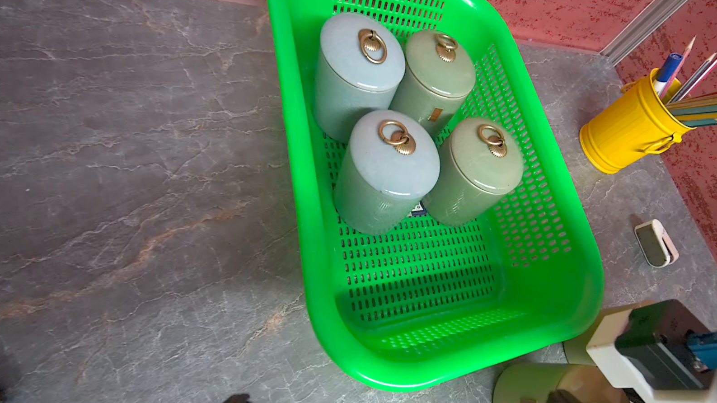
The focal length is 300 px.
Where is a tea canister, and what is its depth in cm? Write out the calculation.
Pixel: (361, 58)
Edge pixels: (316, 73), (398, 83)
Span in pixels = √((398 - 316)² + (83 - 73)²) = 83 px
True span ≈ 7.5 cm
Distance from the camera = focal length × true span / span in pixels = 300 × 7.5 / 83 = 27.1 cm
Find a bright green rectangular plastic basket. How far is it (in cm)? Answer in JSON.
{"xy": [430, 301], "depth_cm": 31.4}
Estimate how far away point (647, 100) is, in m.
0.417
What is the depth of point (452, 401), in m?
0.292
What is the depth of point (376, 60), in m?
0.266
